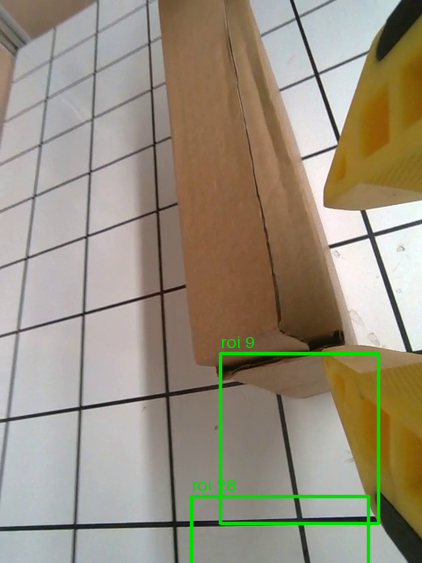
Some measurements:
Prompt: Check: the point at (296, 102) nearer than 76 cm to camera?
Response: yes

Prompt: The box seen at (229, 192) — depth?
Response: 14.4 cm

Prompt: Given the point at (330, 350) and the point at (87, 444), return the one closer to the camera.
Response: the point at (330, 350)

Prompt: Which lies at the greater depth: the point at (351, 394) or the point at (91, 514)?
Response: the point at (91, 514)

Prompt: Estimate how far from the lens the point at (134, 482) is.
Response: 29.8 cm

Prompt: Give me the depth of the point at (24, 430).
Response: 36.3 cm

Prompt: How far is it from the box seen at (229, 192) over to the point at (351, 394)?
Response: 9.6 cm

